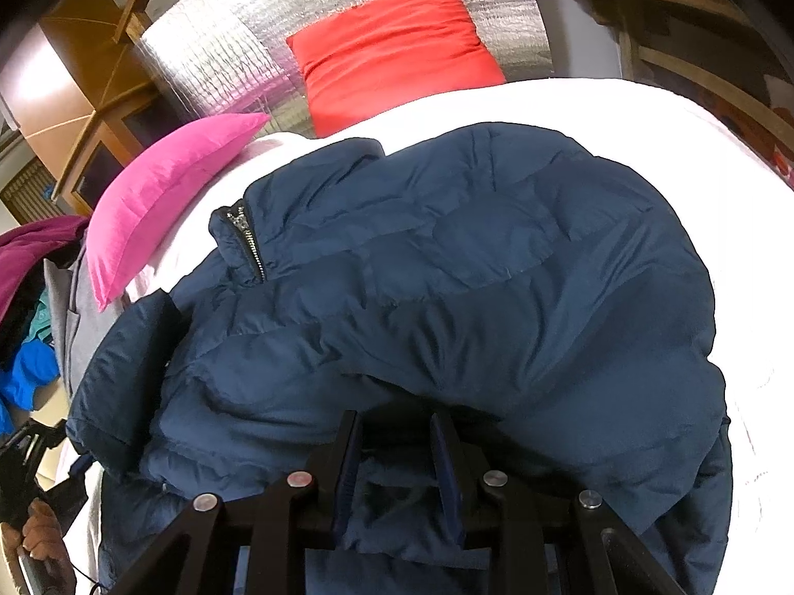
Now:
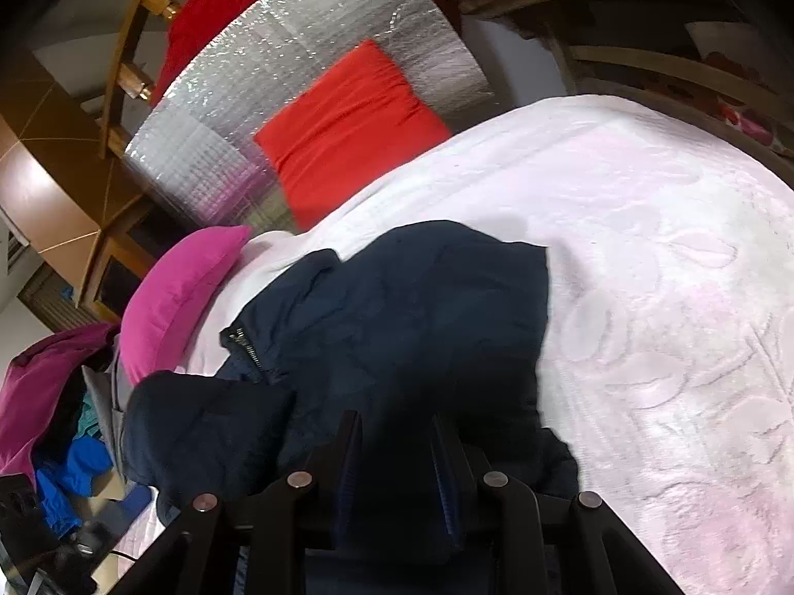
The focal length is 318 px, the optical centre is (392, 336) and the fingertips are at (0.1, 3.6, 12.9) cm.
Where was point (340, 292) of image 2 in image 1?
[399, 176]
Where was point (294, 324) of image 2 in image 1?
[320, 208]
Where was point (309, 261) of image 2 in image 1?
[351, 143]
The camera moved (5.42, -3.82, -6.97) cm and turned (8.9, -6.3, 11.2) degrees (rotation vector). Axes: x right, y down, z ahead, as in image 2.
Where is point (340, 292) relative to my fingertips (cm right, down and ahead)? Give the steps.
Match in image 1: (399, 176)
Lens distortion: small
Without the rotation = (399, 176) rotated by (-8.9, 6.3, -11.2) degrees = (408, 231)
Parallax in x = 408 - 340 = 68 px
Pixels from centre = 408 - 392 = 16 px
Depth = (focal length * move right - pixels from centre * move ahead) / parallax = (318 * 5.42 - 16 * (-6.97)) / 68 = (1723.56 - (-111.52)) / 68 = 1835.08 / 68 = 27.0 cm
Right of the camera = (x - centre x) * depth / focal length = (340 - 392) * 27.0 / 318 = -4.4 cm
Down from the camera = (y - centre y) * depth / focal length = (292 - 336) * 27.0 / 318 = -3.7 cm
Offset = (right, down, depth) - fingertips = (-4.4, -3.7, 27.0) - (0.1, 3.6, 12.9) = (-4.5, -7.3, 14.1) cm
Between the fingers? no
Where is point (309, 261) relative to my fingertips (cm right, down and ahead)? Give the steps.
Match in image 1: (351, 143)
Lens distortion: too large to triangulate
Estimated depth ~ 33.2 cm
Right of the camera ~ -9.1 cm
Down from the camera ~ -8.2 cm
Offset = (right, down, depth) - fingertips = (-9.1, -8.2, 33.2) - (0.1, 3.6, 12.9) = (-9.2, -11.8, 20.3) cm
Between the fingers? no
